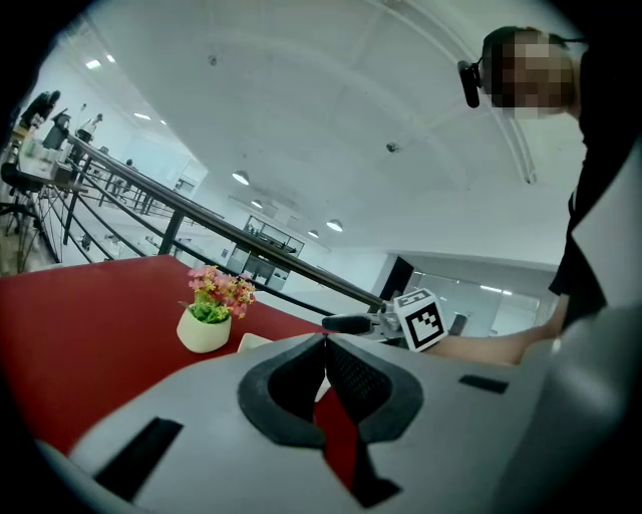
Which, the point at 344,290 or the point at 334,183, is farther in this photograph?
the point at 334,183

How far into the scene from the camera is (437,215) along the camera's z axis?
2586 mm

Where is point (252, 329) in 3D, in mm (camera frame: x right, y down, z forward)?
(-243, 257, 469)

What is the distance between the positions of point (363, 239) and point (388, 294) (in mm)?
1943

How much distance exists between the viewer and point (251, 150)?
404.2cm

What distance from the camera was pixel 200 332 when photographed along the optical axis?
244 mm

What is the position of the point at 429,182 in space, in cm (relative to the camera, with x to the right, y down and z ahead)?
(229.6, -158.1, 264.0)

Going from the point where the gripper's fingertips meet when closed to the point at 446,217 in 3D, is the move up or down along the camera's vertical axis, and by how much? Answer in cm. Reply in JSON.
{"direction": "up", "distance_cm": 79.9}

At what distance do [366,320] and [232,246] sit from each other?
7.831m

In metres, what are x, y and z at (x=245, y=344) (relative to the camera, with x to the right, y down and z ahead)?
(-0.185, 0.213, 0.310)

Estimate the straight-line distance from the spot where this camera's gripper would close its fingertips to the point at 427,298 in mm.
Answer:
158

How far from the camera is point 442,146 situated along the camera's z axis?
69.80 inches

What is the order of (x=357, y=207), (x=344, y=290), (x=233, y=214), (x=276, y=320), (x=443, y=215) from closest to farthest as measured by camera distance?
(x=276, y=320), (x=344, y=290), (x=443, y=215), (x=357, y=207), (x=233, y=214)

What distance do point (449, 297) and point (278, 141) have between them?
6433mm

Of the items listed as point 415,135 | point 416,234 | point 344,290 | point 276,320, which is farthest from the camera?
point 416,234

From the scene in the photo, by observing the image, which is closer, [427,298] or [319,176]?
[427,298]

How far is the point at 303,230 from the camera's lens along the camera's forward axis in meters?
6.753

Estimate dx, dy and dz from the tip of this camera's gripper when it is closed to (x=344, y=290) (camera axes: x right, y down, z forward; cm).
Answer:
(13.9, 17.4, 86.4)

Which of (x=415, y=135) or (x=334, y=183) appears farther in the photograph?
(x=334, y=183)

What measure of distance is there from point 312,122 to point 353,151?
109.5 centimetres

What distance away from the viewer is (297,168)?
4366mm

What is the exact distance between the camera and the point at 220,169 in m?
4.477

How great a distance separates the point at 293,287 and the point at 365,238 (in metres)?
3.793

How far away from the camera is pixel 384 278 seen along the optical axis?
160.81 inches

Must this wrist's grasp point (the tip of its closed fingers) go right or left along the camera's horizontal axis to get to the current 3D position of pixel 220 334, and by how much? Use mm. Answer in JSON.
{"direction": "left", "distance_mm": 245}

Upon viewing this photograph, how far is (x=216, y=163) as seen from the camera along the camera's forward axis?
414.5 cm

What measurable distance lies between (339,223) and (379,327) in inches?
170.81
